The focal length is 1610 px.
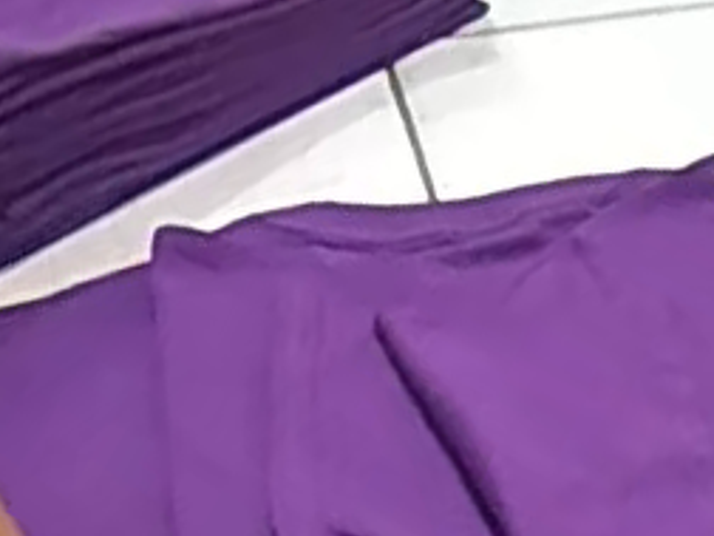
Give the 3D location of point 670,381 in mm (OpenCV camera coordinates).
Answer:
(133, 49, 678)

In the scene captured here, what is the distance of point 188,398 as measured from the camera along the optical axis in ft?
2.260

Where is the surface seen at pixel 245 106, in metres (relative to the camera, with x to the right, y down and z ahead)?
(-0.057, -0.083, 0.843)

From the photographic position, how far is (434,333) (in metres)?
0.702

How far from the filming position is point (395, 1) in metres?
0.874

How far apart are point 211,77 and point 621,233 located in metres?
0.225

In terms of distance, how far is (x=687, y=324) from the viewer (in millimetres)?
707

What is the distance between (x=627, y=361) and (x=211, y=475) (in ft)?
0.596

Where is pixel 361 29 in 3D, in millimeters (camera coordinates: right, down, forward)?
(3, -128, 871)

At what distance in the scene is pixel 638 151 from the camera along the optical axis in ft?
2.705

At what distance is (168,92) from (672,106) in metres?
0.266

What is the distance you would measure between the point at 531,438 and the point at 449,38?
311 mm

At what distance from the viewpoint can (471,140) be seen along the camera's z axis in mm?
835

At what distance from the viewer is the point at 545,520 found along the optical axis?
617 millimetres

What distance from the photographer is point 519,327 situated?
708 mm

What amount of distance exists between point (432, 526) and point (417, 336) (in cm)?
10.6

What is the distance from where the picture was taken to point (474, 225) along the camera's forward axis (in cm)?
75.8
